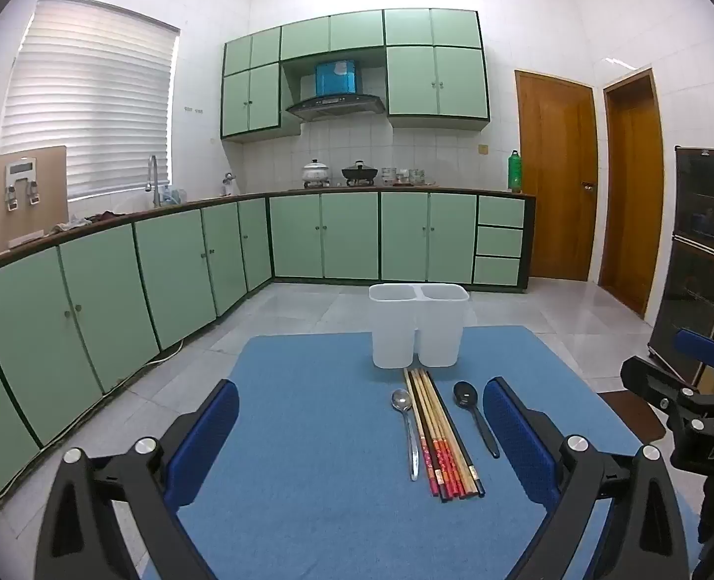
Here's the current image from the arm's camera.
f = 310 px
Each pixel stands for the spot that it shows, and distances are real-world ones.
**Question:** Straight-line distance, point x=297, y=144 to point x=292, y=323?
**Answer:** 1.8 meters

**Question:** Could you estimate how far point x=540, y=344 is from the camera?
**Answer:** 0.5 meters

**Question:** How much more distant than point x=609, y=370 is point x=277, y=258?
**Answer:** 1.4 meters

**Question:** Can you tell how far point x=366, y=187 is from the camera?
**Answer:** 2.1 meters

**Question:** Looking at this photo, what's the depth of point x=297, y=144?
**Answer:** 2.6 meters

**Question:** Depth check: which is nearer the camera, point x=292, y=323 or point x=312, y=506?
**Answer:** Point x=312, y=506

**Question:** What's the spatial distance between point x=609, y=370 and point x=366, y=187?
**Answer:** 2.0 meters

